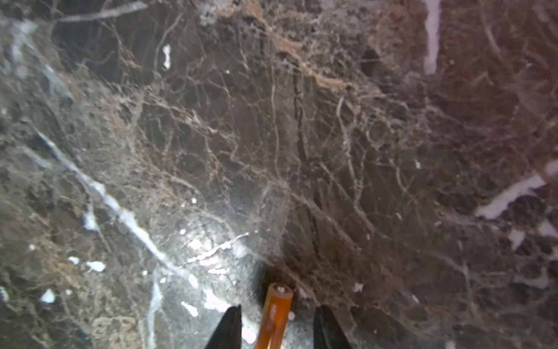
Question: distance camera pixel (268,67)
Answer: 10.6 centimetres

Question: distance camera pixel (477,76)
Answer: 9.8 centimetres

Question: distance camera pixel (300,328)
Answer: 11.0 centimetres

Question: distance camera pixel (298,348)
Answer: 11.0 centimetres

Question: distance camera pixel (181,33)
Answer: 11.0 centimetres

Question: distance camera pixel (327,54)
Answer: 10.3 centimetres

